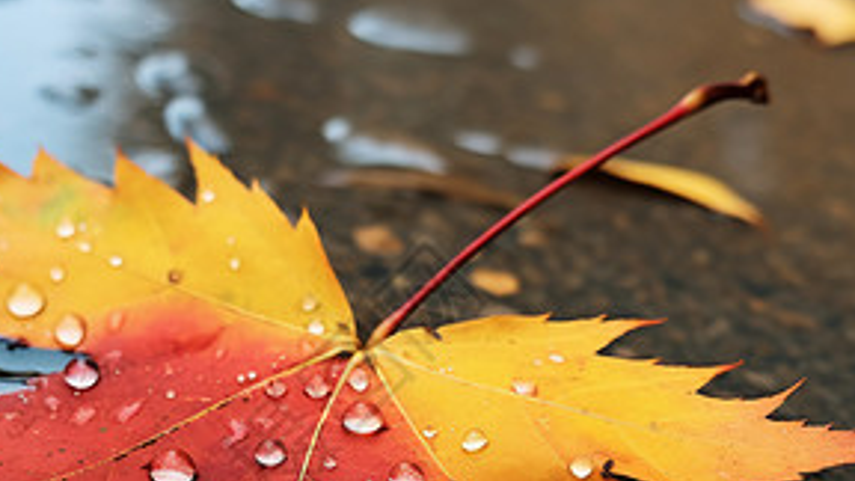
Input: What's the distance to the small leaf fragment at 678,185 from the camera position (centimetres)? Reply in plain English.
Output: It's roughly 16.7 cm from the lens.
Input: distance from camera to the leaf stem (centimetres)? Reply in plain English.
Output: Estimated at 12.1 cm.
